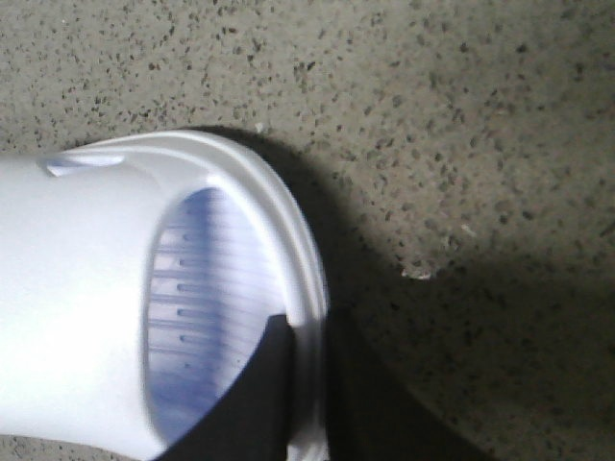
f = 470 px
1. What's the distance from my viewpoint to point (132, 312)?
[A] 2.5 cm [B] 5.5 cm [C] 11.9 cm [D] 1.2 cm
[C]
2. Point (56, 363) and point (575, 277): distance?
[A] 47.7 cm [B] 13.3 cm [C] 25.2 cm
[B]
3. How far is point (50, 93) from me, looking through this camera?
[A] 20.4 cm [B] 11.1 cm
[A]
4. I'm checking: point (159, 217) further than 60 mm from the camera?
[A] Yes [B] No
[A]
